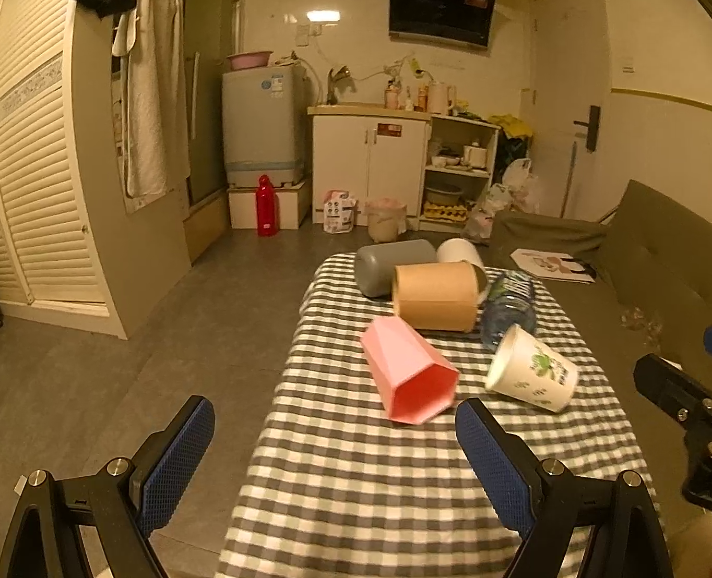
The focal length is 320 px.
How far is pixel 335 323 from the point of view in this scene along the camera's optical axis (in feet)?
1.258

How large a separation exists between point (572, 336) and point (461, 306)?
0.686 feet

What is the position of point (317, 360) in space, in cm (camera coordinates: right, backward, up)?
(-3.9, -32.3, -7.4)

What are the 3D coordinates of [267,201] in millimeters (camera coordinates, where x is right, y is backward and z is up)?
(-530, -1858, 538)

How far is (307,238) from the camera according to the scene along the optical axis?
6.345ft

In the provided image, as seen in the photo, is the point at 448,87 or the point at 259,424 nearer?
the point at 259,424

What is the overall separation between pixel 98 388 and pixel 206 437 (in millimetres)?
1120

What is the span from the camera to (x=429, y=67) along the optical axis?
188.9 centimetres

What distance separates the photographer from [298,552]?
0.157 m

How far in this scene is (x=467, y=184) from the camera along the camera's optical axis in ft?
7.039

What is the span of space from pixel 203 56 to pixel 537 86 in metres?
2.172

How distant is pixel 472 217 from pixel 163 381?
2000mm

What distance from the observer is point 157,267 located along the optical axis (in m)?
1.236

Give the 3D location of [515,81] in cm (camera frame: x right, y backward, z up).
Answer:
(124.1, -185.2, 159.7)

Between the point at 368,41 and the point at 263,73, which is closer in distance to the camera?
the point at 263,73

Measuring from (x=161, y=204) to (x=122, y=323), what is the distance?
55.8cm

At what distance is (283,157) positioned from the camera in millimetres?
1827

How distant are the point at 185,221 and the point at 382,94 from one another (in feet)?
5.268

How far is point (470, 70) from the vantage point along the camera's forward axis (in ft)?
6.123

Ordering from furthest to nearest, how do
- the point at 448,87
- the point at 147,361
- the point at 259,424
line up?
the point at 448,87
the point at 147,361
the point at 259,424

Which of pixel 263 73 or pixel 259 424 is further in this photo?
pixel 263 73

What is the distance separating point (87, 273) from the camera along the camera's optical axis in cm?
89.9

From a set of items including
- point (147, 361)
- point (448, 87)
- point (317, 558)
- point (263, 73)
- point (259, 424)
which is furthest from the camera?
point (448, 87)
